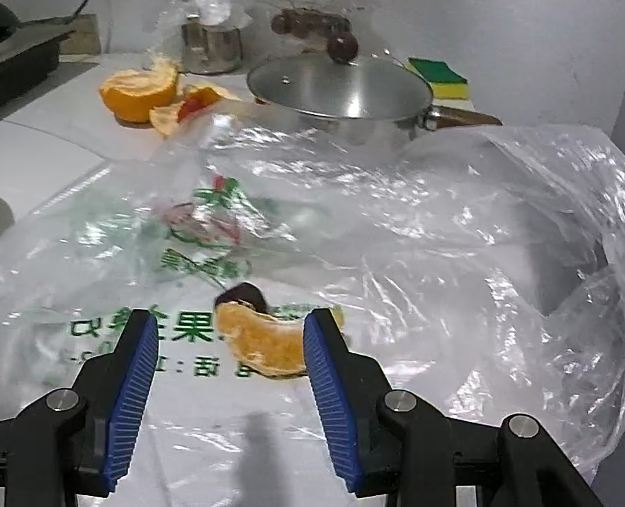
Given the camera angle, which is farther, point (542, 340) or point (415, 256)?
point (415, 256)

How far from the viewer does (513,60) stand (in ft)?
1.781

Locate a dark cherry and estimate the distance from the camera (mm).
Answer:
(243, 293), 230 mm

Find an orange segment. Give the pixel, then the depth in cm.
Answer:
(264, 344), 20.2 cm

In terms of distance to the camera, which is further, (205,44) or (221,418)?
(205,44)

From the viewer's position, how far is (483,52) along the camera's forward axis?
54.5 centimetres

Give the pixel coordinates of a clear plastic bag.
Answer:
(410, 226)

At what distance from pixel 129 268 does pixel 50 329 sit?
65mm

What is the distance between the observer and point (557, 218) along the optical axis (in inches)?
6.15

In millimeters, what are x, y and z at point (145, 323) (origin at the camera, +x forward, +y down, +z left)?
(107, 20, 44)

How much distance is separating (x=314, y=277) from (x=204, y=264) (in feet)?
0.233

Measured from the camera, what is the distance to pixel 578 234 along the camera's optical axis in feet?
0.480

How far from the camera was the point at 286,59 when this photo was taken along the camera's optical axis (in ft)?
1.262

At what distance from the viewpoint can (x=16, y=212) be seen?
0.959ft

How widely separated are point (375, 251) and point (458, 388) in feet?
0.281

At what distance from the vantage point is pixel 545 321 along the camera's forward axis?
0.165m

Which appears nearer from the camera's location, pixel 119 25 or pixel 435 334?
pixel 435 334

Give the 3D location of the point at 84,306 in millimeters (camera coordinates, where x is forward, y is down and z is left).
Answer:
(214, 33, 127)

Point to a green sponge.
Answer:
(437, 77)

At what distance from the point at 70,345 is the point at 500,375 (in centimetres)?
22.8

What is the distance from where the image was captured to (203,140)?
24.7 centimetres
